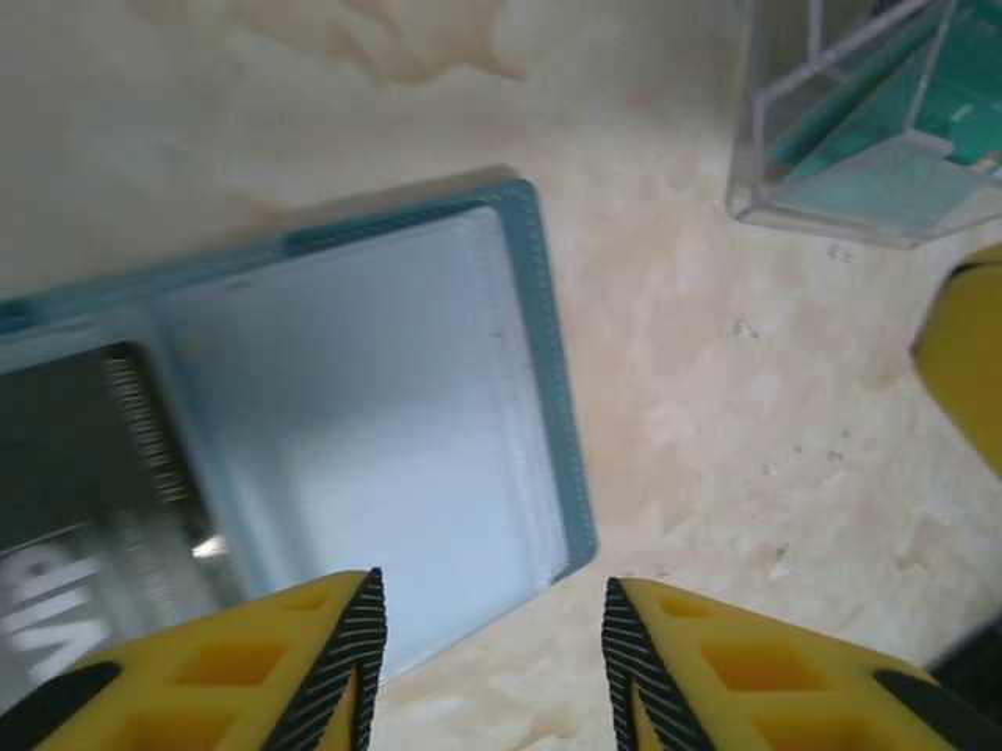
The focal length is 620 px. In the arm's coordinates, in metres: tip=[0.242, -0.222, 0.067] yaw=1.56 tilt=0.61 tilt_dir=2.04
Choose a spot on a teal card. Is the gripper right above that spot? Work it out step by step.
Teal card: pixel (940, 94)
Spot straight below the gripper: (381, 504)
Offset right in the picture: about 0.144 m
Offset up in the picture: about 0.096 m
Picture right, in the arm's axes = (cos(yaw), sin(yaw)) = (cos(1.56), sin(1.56)) = (0.011, 1.000)
Picture up, in the arm's axes = (-sin(yaw), cos(yaw)) = (-1.000, 0.011)
Move = offset right * picture right + offset up * picture up = 0.144 * (0.011, 1.000) + 0.096 * (-1.000, 0.011) = (-0.094, 0.145) m
New position = tip + move = (0.242, -0.222) + (-0.094, 0.145) = (0.148, -0.077) m
Length of the move = sqrt((-0.094)^2 + 0.145^2) = 0.173 m
Lined up (within 0.02 m)? 0.173 >= 0.02, so no
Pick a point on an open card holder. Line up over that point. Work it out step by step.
Open card holder: pixel (409, 393)
Spot straight below the gripper: (381, 504)
Offset right in the picture: about 0.007 m
Offset up in the picture: about 0.023 m
Picture right, in the arm's axes = (cos(yaw), sin(yaw)) = (cos(1.56), sin(1.56)) = (0.011, 1.000)
Picture up, in the arm's axes = (-sin(yaw), cos(yaw)) = (-1.000, 0.011)
Move = offset right * picture right + offset up * picture up = 0.007 * (0.011, 1.000) + 0.023 * (-1.000, 0.011) = (-0.023, 0.007) m
New position = tip + move = (0.242, -0.222) + (-0.023, 0.007) = (0.219, -0.215) m
Length of the move = sqrt((-0.023)^2 + 0.007^2) = 0.024 m
Lined up already (within 0.02 m)? 0.024 >= 0.02, so no
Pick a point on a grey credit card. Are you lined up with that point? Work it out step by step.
Grey credit card: pixel (71, 487)
Spot straight below the gripper: (381, 504)
Offset right in the picture: about -0.055 m
Offset up in the picture: about 0.013 m
Picture right, in the arm's axes = (cos(yaw), sin(yaw)) = (cos(1.56), sin(1.56)) = (0.011, 1.000)
Picture up, in the arm's axes = (-sin(yaw), cos(yaw)) = (-1.000, 0.011)
Move = offset right * picture right + offset up * picture up = -0.055 * (0.011, 1.000) + 0.013 * (-1.000, 0.011) = (-0.014, -0.055) m
New position = tip + move = (0.242, -0.222) + (-0.014, -0.055) = (0.228, -0.277) m
Length of the move = sqrt((-0.014)^2 + (-0.055)^2) = 0.057 m
Lined up (within 0.02 m)? 0.057 >= 0.02, so no
